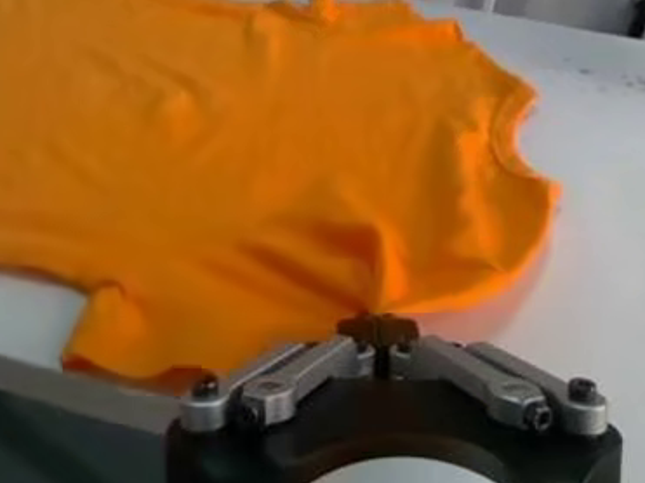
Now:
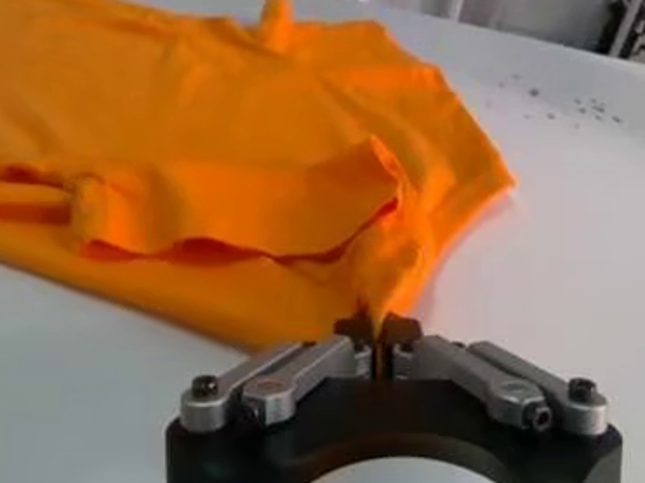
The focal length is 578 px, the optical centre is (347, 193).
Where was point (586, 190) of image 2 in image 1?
[640, 145]
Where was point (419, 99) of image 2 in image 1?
[488, 78]
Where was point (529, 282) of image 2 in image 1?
[601, 210]
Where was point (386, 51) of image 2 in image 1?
[452, 40]
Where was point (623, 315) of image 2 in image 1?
out of view
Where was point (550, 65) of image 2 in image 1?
[594, 49]
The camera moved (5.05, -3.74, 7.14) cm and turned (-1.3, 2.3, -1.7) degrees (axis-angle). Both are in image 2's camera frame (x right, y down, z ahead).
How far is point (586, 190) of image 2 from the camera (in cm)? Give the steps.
Match in image 1: (640, 145)
Lens distortion: small
Corrected for the turn = (640, 145) rotated by (1.3, -2.3, 1.7) degrees = (613, 141)
Shift in y = 141 - 190 = -49 px
Pixels from centre = 141 - 193 = -52 px
Depth = (focal length * move down - pixels from centre * move ahead) / shift = (578 * (-3.74) - (-52) * 7.14) / (-49) = (-2161.72 - (-371.28)) / (-49) = -1790.44 / (-49) = 36.5 cm
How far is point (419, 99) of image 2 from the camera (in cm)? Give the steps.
Match in image 1: (488, 78)
Lens distortion: small
Corrected for the turn = (488, 78) rotated by (1.3, -2.3, 1.7) degrees = (468, 69)
Shift in x = 468 - 419 = 49 px
Pixels from centre = 468 - 347 = 121 px
Depth = (focal length * move right - pixels from centre * move ahead) / shift = (578 * 5.05 - 121 * 7.14) / 49 = (2918.9 - 863.94) / 49 = 2054.96 / 49 = 41.9 cm
